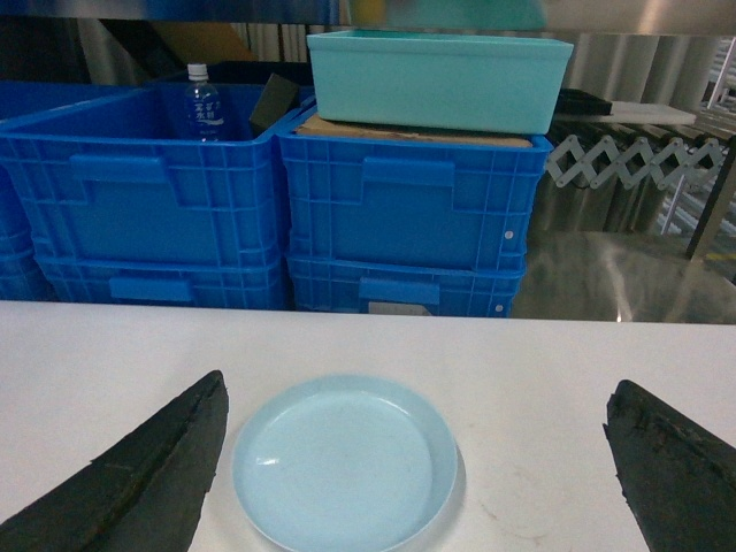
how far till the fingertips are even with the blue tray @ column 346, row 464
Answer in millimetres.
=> 183 mm along the approach axis.
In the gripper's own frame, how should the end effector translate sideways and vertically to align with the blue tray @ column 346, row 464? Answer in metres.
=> Move the gripper 0.036 m left and 0.251 m down.
